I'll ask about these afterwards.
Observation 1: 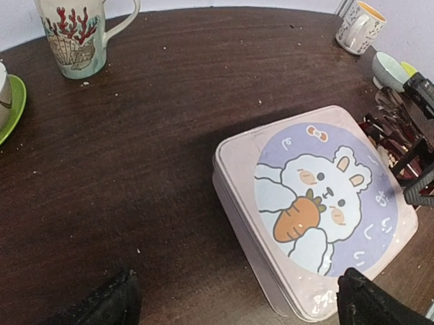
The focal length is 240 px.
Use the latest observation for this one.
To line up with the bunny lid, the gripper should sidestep right.
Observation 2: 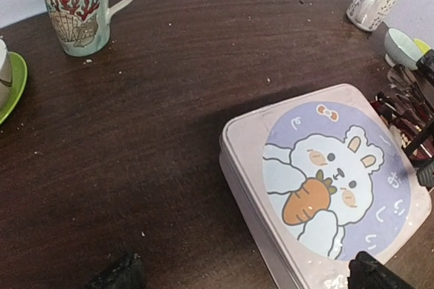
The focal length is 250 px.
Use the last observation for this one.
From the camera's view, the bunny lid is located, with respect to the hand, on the right.
